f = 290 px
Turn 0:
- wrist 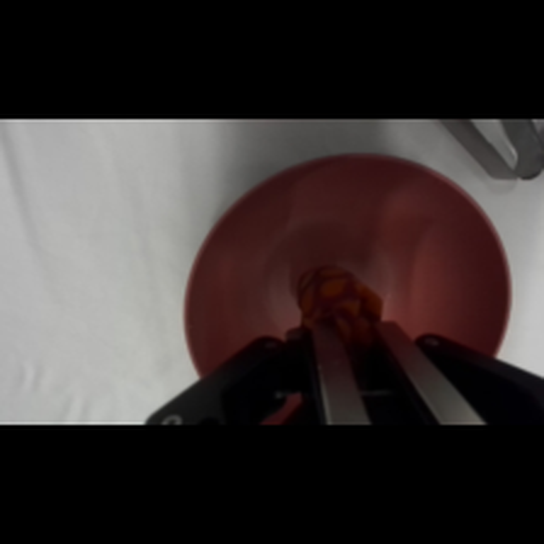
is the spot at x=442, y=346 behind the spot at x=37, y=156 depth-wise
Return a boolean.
False

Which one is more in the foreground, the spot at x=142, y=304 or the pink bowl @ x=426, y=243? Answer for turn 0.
The pink bowl @ x=426, y=243.

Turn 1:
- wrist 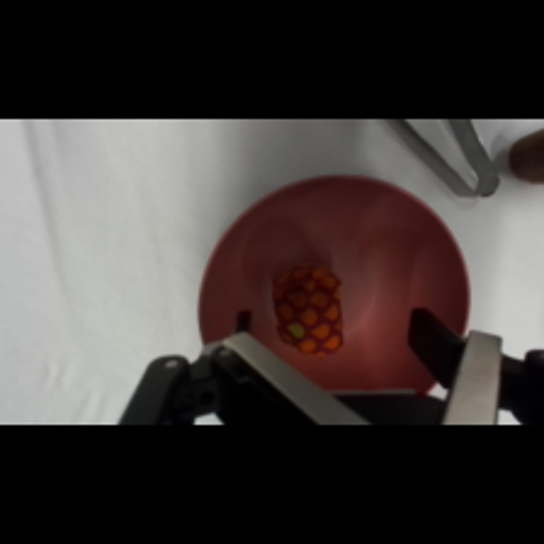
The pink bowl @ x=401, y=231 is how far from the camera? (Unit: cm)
20.6 cm.

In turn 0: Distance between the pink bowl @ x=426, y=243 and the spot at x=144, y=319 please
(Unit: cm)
20.4 cm.

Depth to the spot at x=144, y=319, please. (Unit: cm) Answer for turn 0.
22.2 cm.

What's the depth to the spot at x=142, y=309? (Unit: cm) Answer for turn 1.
24.9 cm.

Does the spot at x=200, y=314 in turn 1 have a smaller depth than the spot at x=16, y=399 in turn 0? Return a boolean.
True

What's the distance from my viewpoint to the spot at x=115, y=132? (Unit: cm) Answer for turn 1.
21.8 cm.

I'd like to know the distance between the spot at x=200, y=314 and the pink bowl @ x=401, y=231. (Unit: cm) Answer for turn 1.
14.9 cm.

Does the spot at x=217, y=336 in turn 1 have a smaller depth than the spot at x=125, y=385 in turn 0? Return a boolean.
True

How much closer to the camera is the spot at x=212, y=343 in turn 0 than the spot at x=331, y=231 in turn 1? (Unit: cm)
6.0 cm.

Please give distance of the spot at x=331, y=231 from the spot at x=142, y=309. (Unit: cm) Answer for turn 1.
17.1 cm.

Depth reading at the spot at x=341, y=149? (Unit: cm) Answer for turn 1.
22.3 cm.

